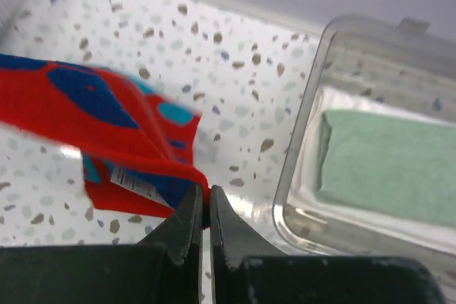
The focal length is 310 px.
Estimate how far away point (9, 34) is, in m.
0.498
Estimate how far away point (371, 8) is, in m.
0.447
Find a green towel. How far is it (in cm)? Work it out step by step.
Location: (386, 165)
Edge pixels: (382, 212), (398, 118)
Span in the image = √((398 - 382)² + (212 - 118)²) = 95 px
Actual span ≈ 13.1 cm
Distance = focal length · actual span / span in the image = 310 · 13.1 / 95 = 42.7 cm
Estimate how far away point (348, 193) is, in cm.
40.8
